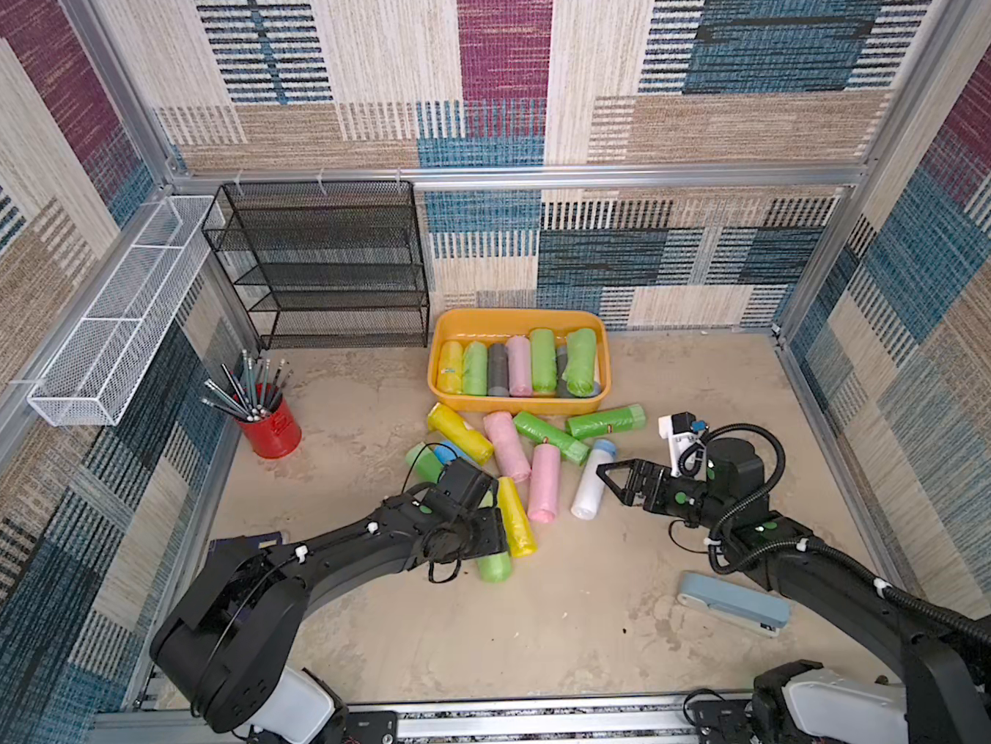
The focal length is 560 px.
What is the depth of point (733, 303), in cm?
121.8
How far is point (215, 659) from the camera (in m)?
0.439
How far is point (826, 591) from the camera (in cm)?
55.0
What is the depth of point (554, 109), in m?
0.889
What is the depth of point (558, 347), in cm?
115.8
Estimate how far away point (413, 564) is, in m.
0.622
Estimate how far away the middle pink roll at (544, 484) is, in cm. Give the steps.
Edges: (544, 445), (544, 522)
True size ≈ 14.1 cm
Apparent size = 522 - 445 = 77 px
Distance from the camera = focal length × true size / apparent size = 560 × 14.1 / 77 = 102.5 cm
